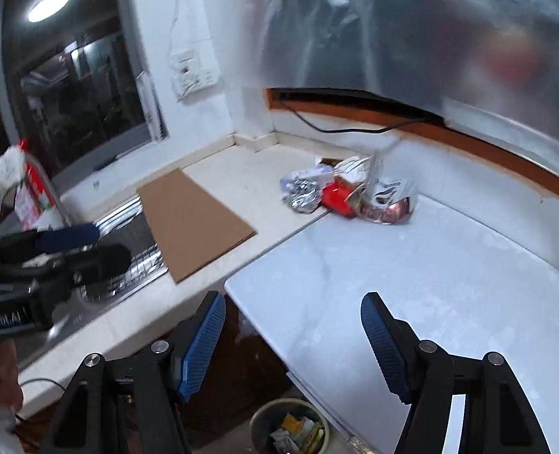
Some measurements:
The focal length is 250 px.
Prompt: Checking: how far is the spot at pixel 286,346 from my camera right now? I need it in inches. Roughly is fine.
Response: 11 in

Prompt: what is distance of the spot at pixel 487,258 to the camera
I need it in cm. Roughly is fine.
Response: 30 cm

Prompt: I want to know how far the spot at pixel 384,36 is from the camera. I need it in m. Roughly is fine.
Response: 0.30 m

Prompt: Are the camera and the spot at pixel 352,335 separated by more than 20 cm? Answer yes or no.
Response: yes

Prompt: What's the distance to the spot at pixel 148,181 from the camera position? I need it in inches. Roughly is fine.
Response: 31 in

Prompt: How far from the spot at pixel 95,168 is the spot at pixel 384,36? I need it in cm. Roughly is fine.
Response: 95 cm

